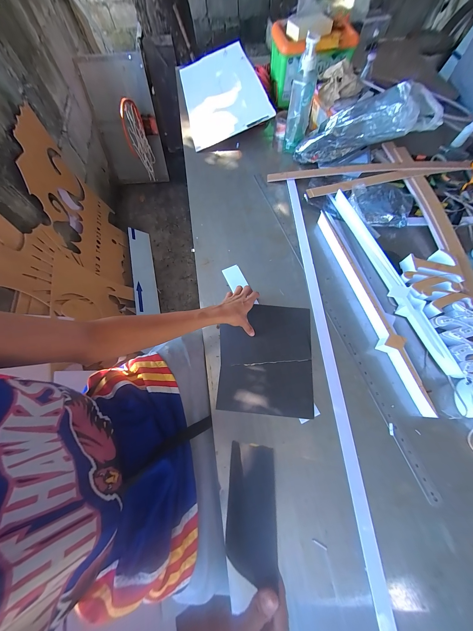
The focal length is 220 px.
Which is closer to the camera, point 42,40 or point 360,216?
point 360,216

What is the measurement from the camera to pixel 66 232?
113.8 cm

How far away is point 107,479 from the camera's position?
0.28 metres

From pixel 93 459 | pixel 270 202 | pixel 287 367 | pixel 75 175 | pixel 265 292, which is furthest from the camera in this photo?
pixel 75 175

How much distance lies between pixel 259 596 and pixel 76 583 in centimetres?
19.6

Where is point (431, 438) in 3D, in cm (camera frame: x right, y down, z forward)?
(43.7, 27.5, 48.7)

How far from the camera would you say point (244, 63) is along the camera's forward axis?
100.4 cm

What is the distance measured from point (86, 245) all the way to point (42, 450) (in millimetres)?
1326

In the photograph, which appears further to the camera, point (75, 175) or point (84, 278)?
point (75, 175)

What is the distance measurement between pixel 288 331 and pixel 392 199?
601mm

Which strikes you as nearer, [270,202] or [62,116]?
[270,202]

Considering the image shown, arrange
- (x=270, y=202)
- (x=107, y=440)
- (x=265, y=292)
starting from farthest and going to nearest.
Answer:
(x=270, y=202) > (x=265, y=292) > (x=107, y=440)

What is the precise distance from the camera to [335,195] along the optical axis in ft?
2.42

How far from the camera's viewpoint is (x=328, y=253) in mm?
699

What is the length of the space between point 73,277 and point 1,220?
1.019 feet

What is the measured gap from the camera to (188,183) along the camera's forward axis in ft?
2.73

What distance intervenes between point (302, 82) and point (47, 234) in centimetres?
116.5

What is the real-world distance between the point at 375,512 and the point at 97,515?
0.56 metres

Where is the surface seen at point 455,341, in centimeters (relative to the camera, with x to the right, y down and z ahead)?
(52.6, 6.2, 52.1)

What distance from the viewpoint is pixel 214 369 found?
0.55 metres

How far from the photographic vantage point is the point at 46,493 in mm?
222

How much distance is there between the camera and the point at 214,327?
596 millimetres

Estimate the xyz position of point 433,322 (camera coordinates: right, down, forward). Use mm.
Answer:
(499, 17, 552)
